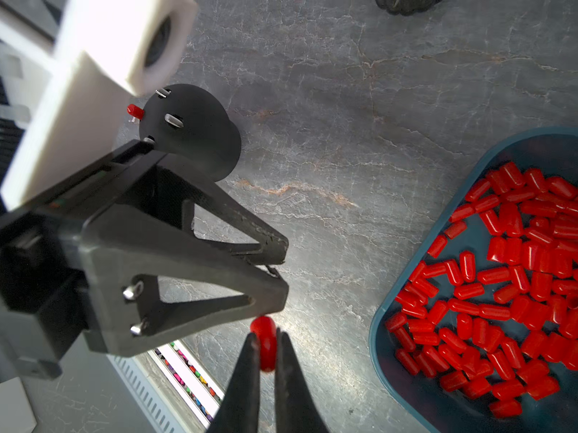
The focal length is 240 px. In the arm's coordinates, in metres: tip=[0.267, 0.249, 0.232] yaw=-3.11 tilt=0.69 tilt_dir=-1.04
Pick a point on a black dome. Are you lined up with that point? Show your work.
Black dome: pixel (201, 143)
Where the gripper would land, going straight down: (265, 349)
Gap right in the image: about -0.132 m
Gap up in the image: about 0.146 m
Image right, in the arm's axes = (cos(yaw), sin(yaw)) = (cos(-3.11), sin(-3.11)) = (-1.000, -0.032)
Image up, in the arm's axes = (-sin(yaw), cos(yaw)) = (0.032, -1.000)
Move = gap right * image right + gap up * image up = -0.132 * (-1.000, -0.032) + 0.146 * (0.032, -1.000) = (0.137, -0.142) m
Goal = tip + move = (0.267, 0.249) + (0.137, -0.142) = (0.404, 0.107) m
Length of the move = sqrt(0.137^2 + (-0.142)^2) = 0.197 m
Lined up (within 0.02 m)? 0.197 >= 0.02, so no
